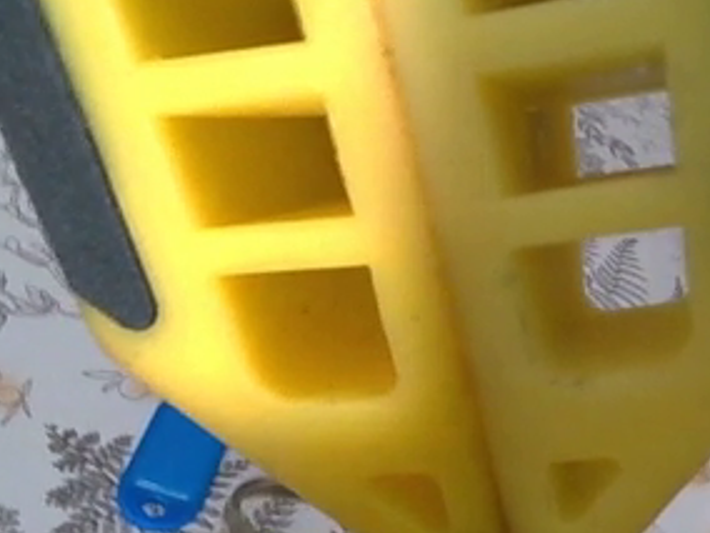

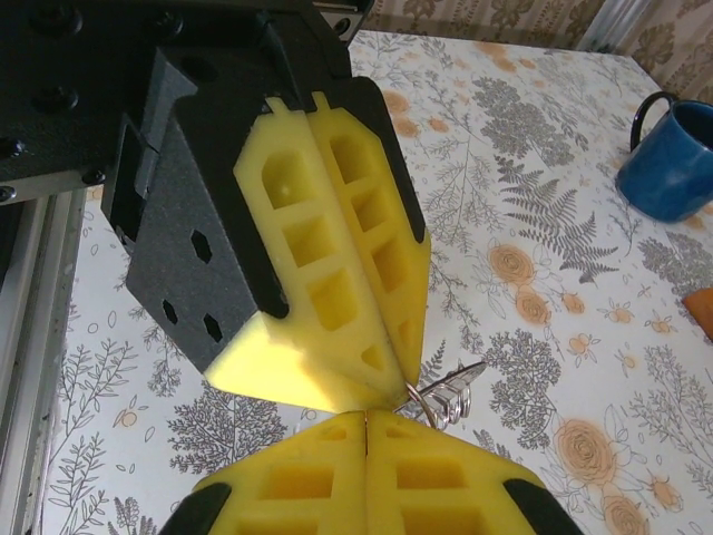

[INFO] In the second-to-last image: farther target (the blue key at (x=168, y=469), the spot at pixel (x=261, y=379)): the blue key at (x=168, y=469)
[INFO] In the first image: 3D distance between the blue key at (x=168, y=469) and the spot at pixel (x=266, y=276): 218 millimeters
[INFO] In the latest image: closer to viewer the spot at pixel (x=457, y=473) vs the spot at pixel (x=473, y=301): the spot at pixel (x=457, y=473)
